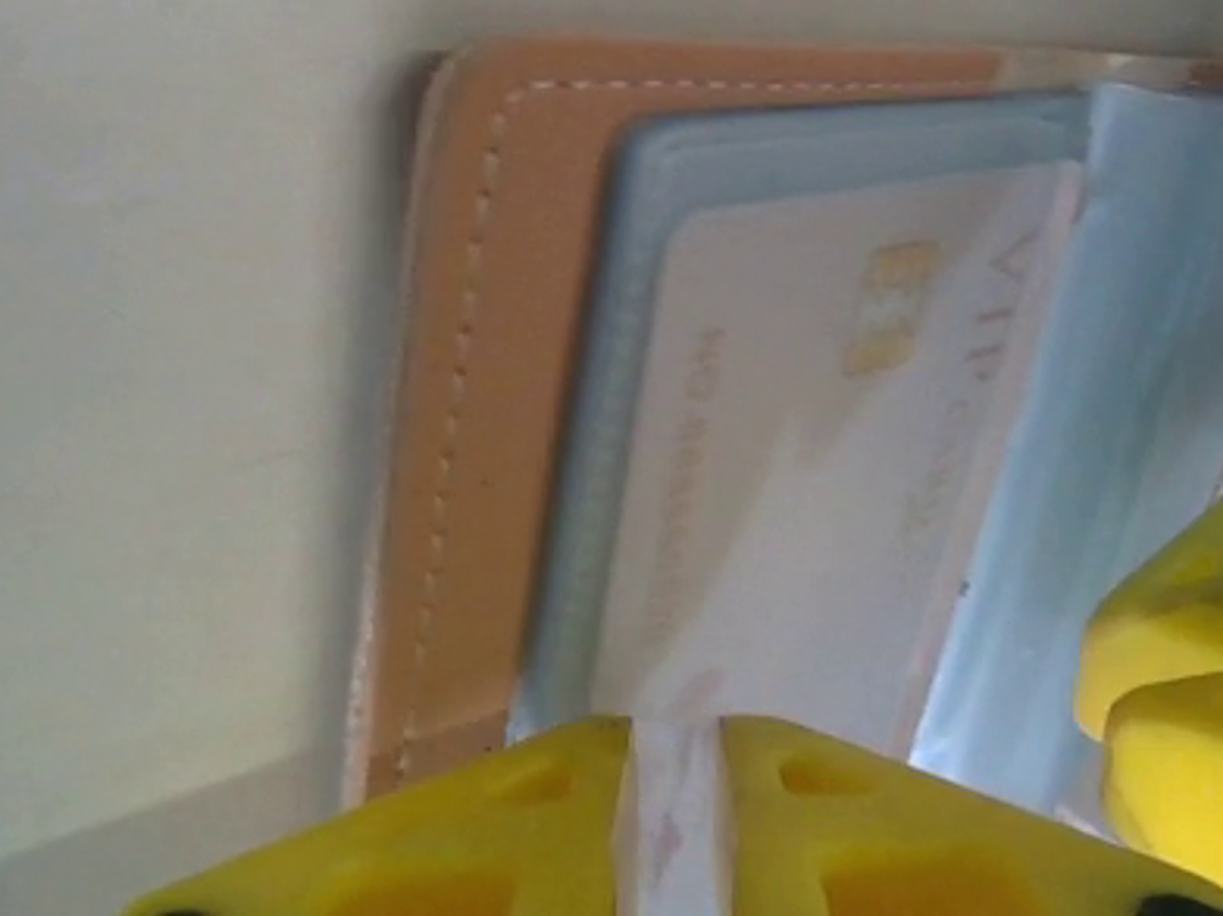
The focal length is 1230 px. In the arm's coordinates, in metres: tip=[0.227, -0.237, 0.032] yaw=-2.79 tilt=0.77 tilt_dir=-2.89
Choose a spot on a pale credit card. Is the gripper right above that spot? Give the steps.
Pale credit card: at (811, 479)
Where the gripper would land: (603, 718)
Error right in the image ≈ 0.027 m
Error up in the image ≈ 0.009 m
Image right, in the arm's axes = (cos(yaw), sin(yaw)) = (cos(-2.79), sin(-2.79)) = (-0.939, -0.344)
Image up, in the arm's axes = (-sin(yaw), cos(yaw)) = (0.344, -0.939)
Move = error right × image right + error up × image up = 0.027 × (-0.939, -0.344) + 0.009 × (0.344, -0.939) = (-0.022, -0.018) m
Target = tip + move = (0.227, -0.237) + (-0.022, -0.018) = (0.205, -0.255) m
Distance to move = √((-0.022)² + (-0.018)²) = 0.028 m
Lined up (within 0.02 m)? 0.028 ≥ 0.02, so no
